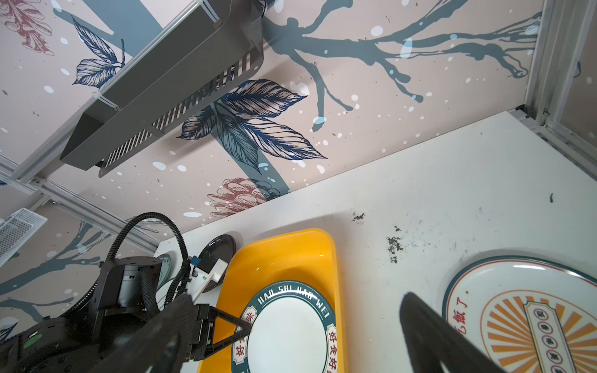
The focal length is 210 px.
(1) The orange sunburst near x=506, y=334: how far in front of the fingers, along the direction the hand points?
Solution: 8.9 cm
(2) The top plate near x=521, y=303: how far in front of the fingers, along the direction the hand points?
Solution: 11.1 cm
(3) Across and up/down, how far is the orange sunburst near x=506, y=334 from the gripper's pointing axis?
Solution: 25.2 cm right, 17.6 cm down
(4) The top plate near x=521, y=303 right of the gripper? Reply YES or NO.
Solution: YES
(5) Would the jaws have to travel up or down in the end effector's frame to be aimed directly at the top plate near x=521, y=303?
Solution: down
